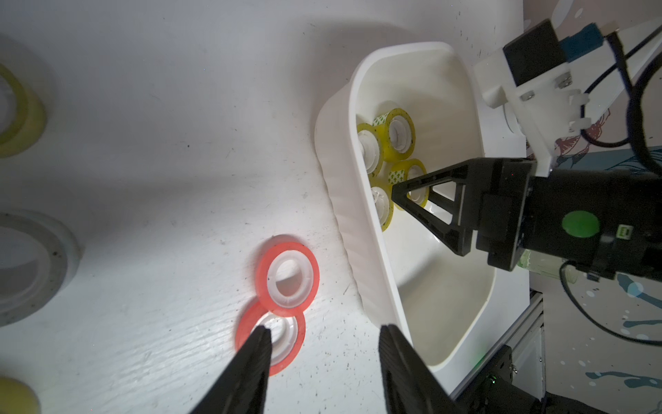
how far away is the point at (304, 182) from the point at (118, 40)
Answer in mm.
Answer:
136
What depth does the camera see the point at (132, 107) at? Answer in mm.
Answer:
133
Distance of the point at (304, 182) from the lens? Answer in mm.
Answer:
196
Which would the camera see as farther away: the point at (118, 40) or the point at (583, 295)?
Answer:
point at (583, 295)
checking depth order, the point at (480, 294) or the point at (305, 172) nearer the camera?
Answer:
point at (305, 172)
